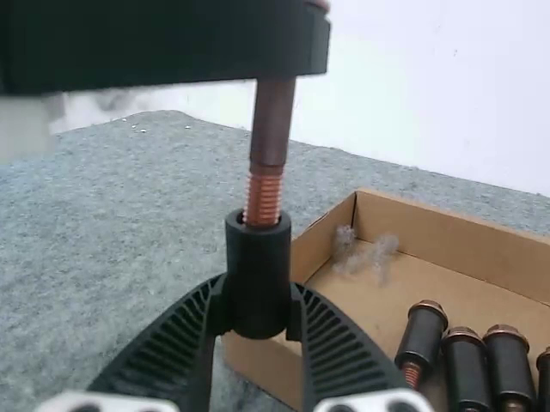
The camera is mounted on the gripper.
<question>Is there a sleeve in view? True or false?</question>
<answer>True</answer>
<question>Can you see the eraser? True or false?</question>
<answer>False</answer>
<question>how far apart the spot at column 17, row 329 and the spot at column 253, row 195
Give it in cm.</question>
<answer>About 20.0 centimeters</answer>
